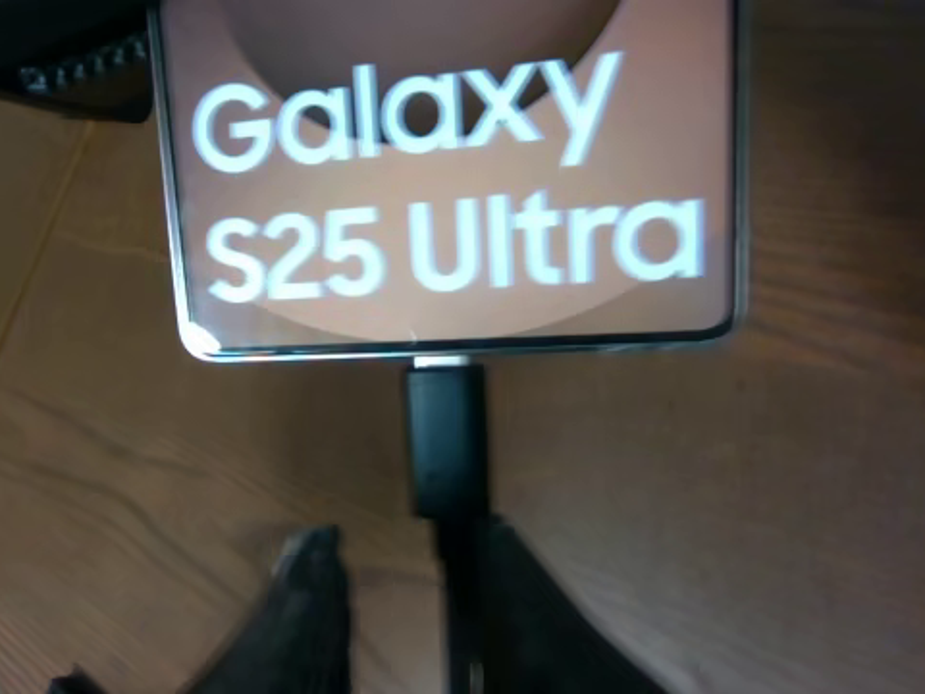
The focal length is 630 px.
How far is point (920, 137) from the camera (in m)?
0.340
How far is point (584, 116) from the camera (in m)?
0.079
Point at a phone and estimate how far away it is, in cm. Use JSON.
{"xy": [457, 162], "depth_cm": 8.3}
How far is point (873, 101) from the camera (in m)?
0.357
